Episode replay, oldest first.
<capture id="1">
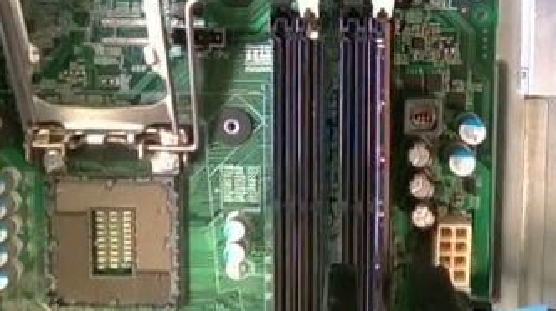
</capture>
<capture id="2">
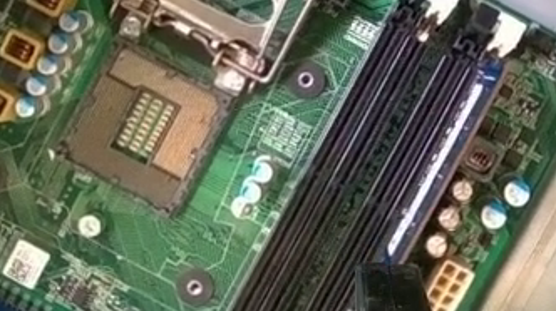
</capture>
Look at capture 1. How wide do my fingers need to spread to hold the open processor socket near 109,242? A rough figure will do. around 40 mm
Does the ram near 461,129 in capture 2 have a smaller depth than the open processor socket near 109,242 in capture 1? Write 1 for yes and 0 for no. 1
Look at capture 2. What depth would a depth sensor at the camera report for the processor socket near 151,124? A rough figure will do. around 207 mm
